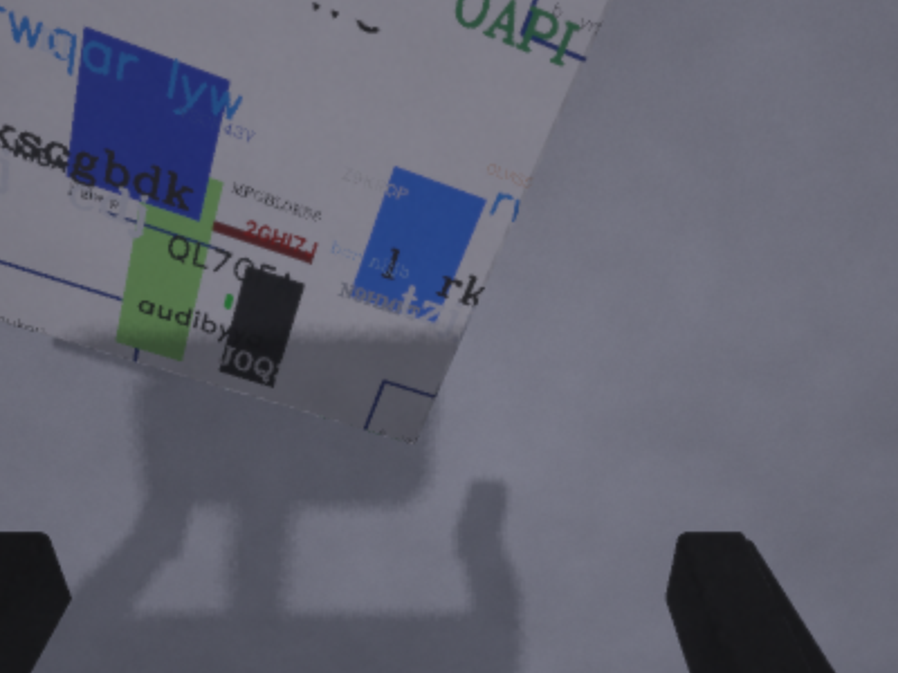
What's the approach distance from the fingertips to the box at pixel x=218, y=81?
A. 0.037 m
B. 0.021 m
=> A
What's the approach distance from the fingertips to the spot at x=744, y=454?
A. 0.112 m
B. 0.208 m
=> A
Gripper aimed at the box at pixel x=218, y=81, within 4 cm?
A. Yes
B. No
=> B
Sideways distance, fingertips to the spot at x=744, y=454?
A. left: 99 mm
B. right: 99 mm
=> B
